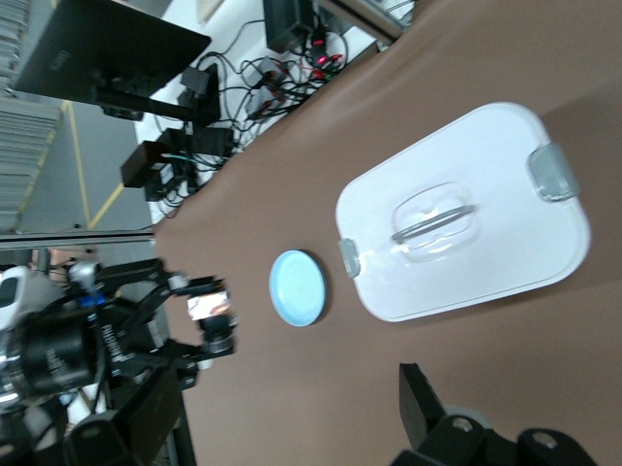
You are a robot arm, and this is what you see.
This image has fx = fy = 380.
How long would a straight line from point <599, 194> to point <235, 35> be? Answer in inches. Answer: 38.4in
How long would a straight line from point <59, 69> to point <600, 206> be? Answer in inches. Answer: 45.0in
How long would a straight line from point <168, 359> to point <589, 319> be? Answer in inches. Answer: 22.1in
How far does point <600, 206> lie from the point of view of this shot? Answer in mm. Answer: 520mm
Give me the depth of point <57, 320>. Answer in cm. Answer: 33.0cm
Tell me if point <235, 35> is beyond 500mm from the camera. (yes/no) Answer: Yes
